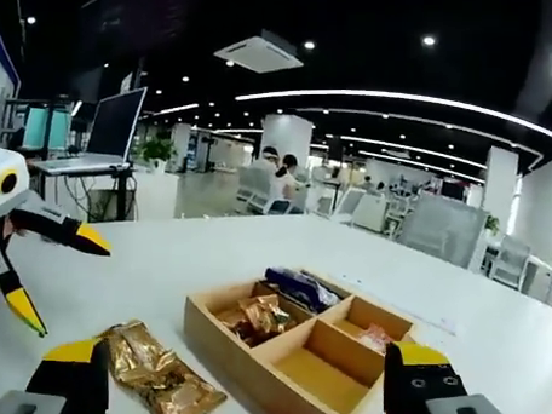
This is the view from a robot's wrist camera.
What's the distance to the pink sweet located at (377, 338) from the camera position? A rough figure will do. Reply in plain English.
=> Approximately 251 mm.
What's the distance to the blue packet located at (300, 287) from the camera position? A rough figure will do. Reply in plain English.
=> Approximately 299 mm.
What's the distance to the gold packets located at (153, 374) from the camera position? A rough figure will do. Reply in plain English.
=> Approximately 185 mm.
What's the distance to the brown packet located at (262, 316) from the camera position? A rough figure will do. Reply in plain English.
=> Approximately 259 mm.
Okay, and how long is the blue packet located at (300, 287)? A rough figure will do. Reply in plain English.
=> Probably 87 mm.
